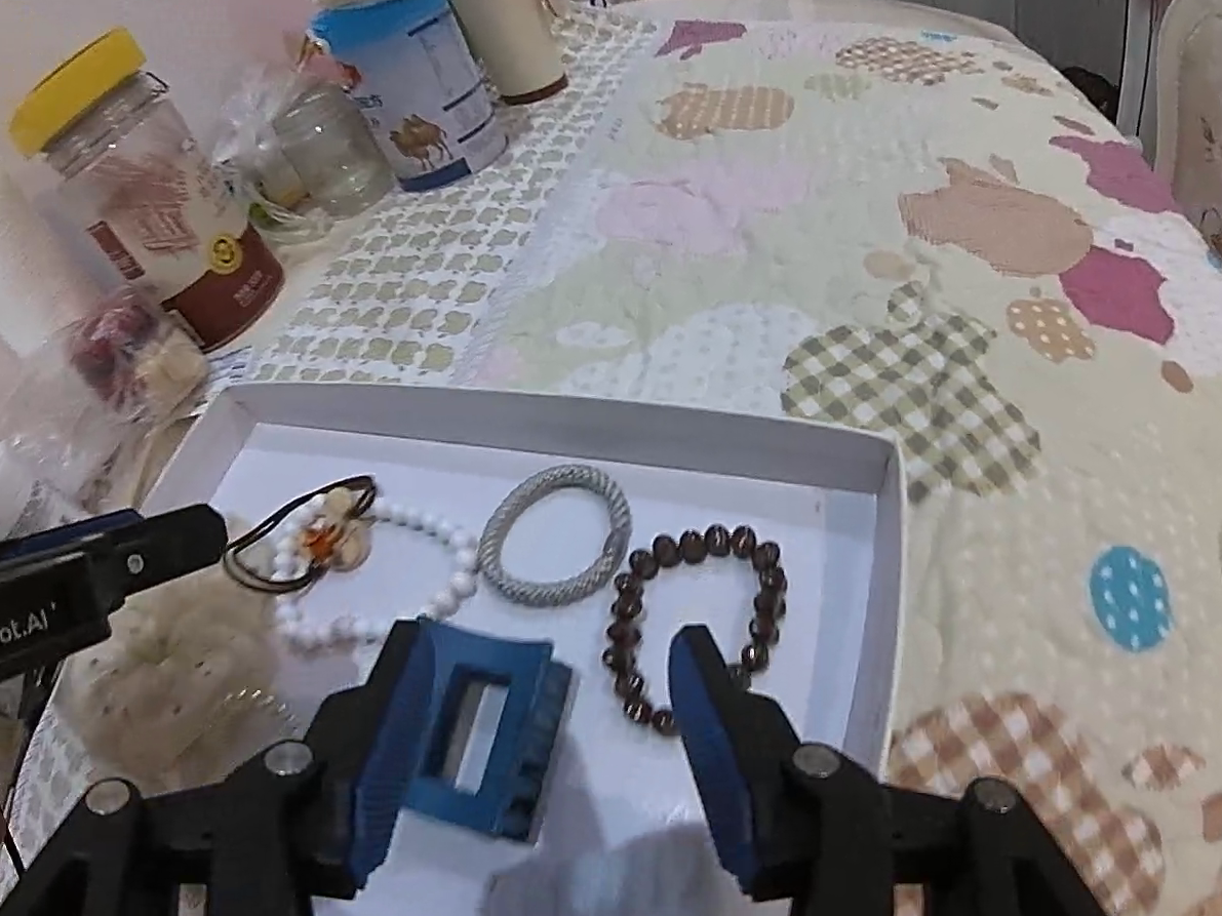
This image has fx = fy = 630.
If a spotlight sweeping sideways lit the grey scrunchie @ <563, 476> first and then the white paper roll @ <45, 291>, which way was it moving, left or right?
=> Left.
To keep the white paper roll @ <45, 291> from colliding with the grey scrunchie @ <563, 476>, which sideways direction in the image should it not be moved, right or left?
=> Right.
If y coordinates were measured upward from the bottom edge of the photo, which of the white paper roll @ <45, 291> or the grey scrunchie @ <563, 476> would have the larger y?
=> The white paper roll.
